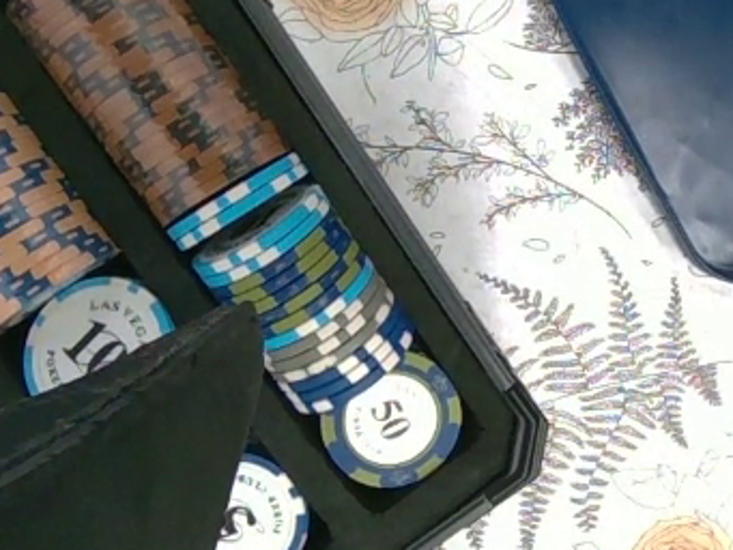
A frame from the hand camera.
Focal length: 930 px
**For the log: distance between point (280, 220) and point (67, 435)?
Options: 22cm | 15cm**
15cm

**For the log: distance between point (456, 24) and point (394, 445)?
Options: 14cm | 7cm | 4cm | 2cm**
14cm

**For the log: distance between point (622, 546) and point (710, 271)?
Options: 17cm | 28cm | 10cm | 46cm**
10cm

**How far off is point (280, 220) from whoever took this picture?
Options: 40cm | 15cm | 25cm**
25cm

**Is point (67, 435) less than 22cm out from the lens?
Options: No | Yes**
Yes

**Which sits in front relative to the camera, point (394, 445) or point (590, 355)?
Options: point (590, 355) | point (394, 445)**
point (394, 445)

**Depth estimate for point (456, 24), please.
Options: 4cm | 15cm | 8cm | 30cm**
30cm

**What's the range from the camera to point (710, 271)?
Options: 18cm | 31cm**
31cm

